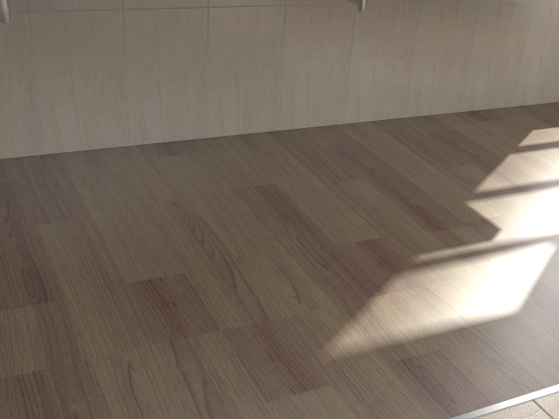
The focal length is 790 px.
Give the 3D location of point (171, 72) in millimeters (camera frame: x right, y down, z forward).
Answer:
(-390, -494, 2925)

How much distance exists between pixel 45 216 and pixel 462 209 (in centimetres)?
135

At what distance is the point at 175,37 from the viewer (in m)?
2.87

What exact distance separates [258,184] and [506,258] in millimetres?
883

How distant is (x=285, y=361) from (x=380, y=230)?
2.46ft

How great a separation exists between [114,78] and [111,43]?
0.13 metres

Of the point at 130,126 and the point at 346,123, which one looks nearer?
the point at 130,126

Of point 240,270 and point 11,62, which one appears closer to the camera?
point 240,270

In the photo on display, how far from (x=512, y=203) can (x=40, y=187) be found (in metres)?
1.60

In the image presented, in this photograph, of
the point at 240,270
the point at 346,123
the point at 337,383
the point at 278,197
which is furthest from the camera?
the point at 346,123

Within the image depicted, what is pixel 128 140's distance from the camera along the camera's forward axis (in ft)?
9.75

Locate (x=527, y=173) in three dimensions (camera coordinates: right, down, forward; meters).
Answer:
(0.95, -0.14, 3.00)

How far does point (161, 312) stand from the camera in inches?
80.6

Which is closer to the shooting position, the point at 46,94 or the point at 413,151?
the point at 46,94

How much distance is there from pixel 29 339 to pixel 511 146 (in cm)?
211

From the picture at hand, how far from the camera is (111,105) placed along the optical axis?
289 cm

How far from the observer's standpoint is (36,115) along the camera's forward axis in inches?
110

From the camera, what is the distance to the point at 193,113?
3.03 meters

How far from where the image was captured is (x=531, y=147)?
3.24 m

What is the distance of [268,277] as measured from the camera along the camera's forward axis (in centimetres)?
222

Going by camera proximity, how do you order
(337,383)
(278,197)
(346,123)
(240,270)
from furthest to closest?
(346,123)
(278,197)
(240,270)
(337,383)

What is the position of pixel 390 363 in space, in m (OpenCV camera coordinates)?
(0.27, 0.37, 1.90)

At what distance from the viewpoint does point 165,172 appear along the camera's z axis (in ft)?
9.18
